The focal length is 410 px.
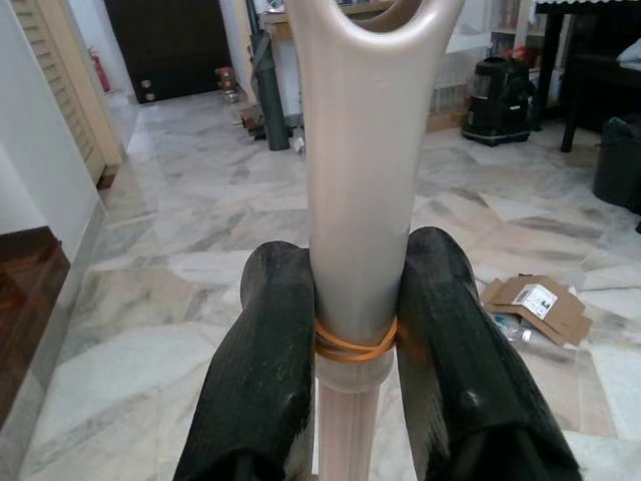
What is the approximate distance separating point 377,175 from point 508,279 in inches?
51.55

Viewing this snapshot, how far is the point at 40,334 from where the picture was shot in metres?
1.111

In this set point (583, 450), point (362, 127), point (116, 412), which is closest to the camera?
point (362, 127)

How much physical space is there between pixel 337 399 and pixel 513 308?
1096 mm

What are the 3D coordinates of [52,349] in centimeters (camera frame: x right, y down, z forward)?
(-77.3, 30.7, 114.7)

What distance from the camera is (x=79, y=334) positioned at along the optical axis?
1.231 metres

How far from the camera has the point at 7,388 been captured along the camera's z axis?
92.5cm

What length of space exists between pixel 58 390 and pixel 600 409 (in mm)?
1306

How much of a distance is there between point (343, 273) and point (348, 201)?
1.6cm

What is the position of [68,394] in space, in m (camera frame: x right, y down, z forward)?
(-0.665, 0.397, 1.048)

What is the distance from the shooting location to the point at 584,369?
37.76 inches

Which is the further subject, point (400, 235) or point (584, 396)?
point (584, 396)

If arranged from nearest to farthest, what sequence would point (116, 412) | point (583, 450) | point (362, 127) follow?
1. point (362, 127)
2. point (583, 450)
3. point (116, 412)

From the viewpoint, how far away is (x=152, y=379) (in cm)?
106.1

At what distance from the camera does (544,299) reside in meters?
1.069

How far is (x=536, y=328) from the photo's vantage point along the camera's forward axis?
104.2 cm

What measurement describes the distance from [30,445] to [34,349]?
24.0 centimetres

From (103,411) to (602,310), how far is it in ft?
4.358

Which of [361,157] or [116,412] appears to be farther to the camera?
[116,412]

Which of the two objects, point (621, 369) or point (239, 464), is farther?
point (621, 369)

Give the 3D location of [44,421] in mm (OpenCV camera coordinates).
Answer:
(-685, 440, 989)

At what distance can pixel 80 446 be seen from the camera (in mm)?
924

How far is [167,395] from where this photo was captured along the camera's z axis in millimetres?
1013
